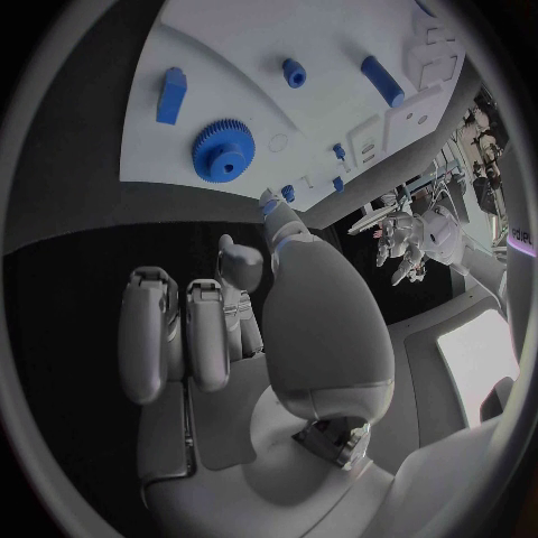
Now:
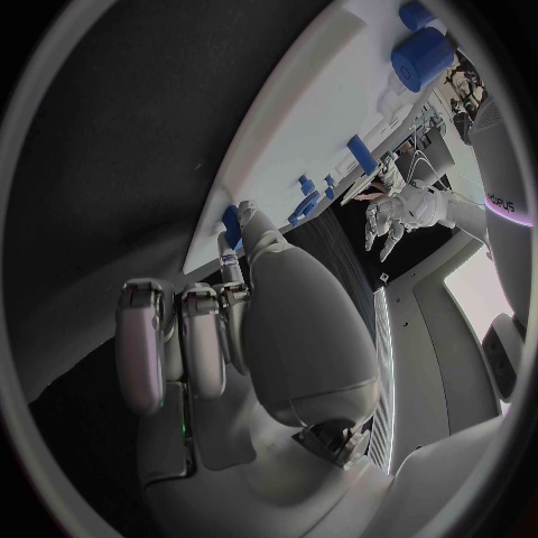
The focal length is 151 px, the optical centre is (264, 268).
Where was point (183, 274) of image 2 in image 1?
[125, 187]
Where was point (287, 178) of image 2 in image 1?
[270, 46]
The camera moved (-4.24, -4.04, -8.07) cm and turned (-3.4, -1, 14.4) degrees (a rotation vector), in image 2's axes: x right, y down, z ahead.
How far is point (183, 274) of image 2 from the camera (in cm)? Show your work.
In image 1: (125, 187)
Lens distortion: too large to triangulate
Estimated depth ≈ 18.5 cm
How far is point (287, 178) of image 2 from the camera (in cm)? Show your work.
In image 1: (270, 46)
Lens distortion: too large to triangulate
Estimated depth ≈ 12.6 cm
